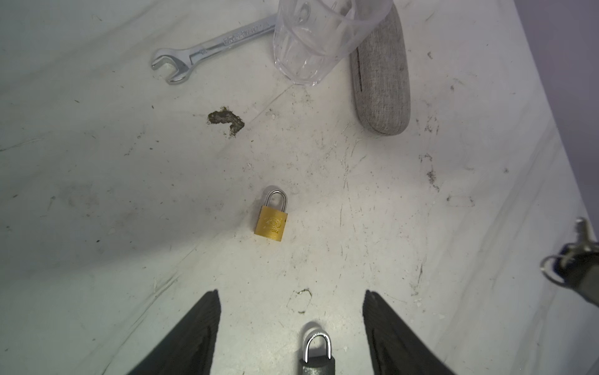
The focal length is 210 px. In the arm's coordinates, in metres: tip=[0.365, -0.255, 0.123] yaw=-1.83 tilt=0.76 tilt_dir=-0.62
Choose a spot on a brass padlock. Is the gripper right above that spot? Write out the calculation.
Brass padlock: at (273, 217)
Spot straight below the gripper: (256, 273)
Offset right in the image ≈ 0.011 m
Offset up in the image ≈ 0.044 m
Image right, in the arm's axes = (cos(yaw), sin(yaw)) = (cos(-1.83), sin(-1.83)) = (-0.256, -0.967)
Image up, in the arm's axes = (-sin(yaw), cos(yaw)) = (0.967, -0.256)
Move = offset right · image right + offset up · image up = 0.011 · (-0.256, -0.967) + 0.044 · (0.967, -0.256) = (0.040, -0.022) m
Goal = tip + move = (0.365, -0.255) + (0.040, -0.022) = (0.405, -0.277) m
Length of the move = √(0.040² + (-0.022)²) = 0.046 m
Lined up (within 0.02 m)? 0.046 ≥ 0.02, so no
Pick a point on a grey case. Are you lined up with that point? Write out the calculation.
Grey case: at (377, 60)
Spot straight below the gripper: (256, 273)
Offset right in the image ≈ 0.110 m
Offset up in the image ≈ 0.196 m
Image right, in the arm's axes = (cos(yaw), sin(yaw)) = (cos(-1.83), sin(-1.83)) = (-0.256, -0.967)
Image up, in the arm's axes = (-sin(yaw), cos(yaw)) = (0.967, -0.256)
Move = offset right · image right + offset up · image up = 0.110 · (-0.256, -0.967) + 0.196 · (0.967, -0.256) = (0.161, -0.157) m
Goal = tip + move = (0.365, -0.255) + (0.161, -0.157) = (0.526, -0.412) m
Length of the move = √(0.161² + (-0.157)²) = 0.225 m
Lined up (within 0.02 m)? 0.225 ≥ 0.02, so no
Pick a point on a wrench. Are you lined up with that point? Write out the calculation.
Wrench: at (184, 59)
Spot straight below the gripper: (256, 273)
Offset right in the image ≈ -0.073 m
Offset up in the image ≈ 0.173 m
Image right, in the arm's axes = (cos(yaw), sin(yaw)) = (cos(-1.83), sin(-1.83)) = (-0.256, -0.967)
Image up, in the arm's axes = (-sin(yaw), cos(yaw)) = (0.967, -0.256)
Move = offset right · image right + offset up · image up = -0.073 · (-0.256, -0.967) + 0.173 · (0.967, -0.256) = (0.186, 0.026) m
Goal = tip + move = (0.365, -0.255) + (0.186, 0.026) = (0.551, -0.229) m
Length of the move = √(0.186² + 0.026²) = 0.188 m
Lined up (within 0.02 m)? 0.188 ≥ 0.02, so no
